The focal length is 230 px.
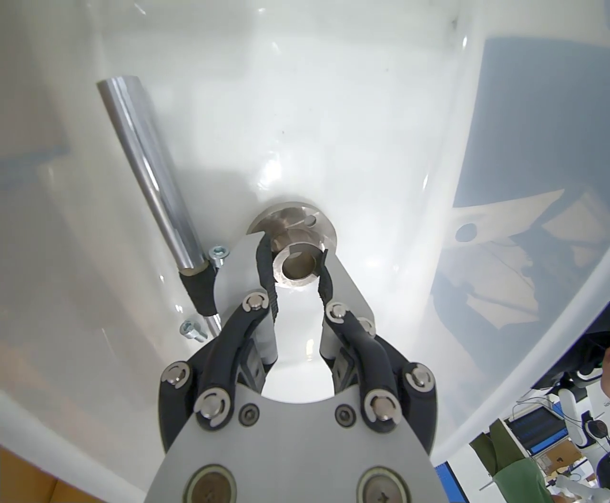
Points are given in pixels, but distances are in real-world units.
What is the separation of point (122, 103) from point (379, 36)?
0.117 metres

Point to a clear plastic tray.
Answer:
(333, 119)

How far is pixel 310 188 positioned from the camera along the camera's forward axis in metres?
0.132

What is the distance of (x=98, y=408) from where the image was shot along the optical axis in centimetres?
20.2

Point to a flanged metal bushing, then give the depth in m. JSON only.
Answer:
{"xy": [296, 247], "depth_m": 0.128}

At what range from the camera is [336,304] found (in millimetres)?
92

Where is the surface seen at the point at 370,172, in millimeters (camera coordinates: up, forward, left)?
(49, 133, -43)

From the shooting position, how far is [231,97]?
0.102 m

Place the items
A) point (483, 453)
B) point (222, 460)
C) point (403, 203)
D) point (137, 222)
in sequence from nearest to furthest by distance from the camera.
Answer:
point (222, 460)
point (137, 222)
point (403, 203)
point (483, 453)

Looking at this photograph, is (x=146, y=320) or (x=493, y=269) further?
(x=493, y=269)

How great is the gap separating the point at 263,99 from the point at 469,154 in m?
0.128

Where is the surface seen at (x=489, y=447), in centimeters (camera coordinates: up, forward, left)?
(-133.8, 143.9, -135.4)

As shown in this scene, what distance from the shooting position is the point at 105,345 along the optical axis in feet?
0.533

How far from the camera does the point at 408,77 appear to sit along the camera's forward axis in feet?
0.360

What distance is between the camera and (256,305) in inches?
3.60

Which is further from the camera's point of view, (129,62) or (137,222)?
(137,222)

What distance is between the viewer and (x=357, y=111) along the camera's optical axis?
114 mm

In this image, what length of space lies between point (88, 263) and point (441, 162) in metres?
0.223
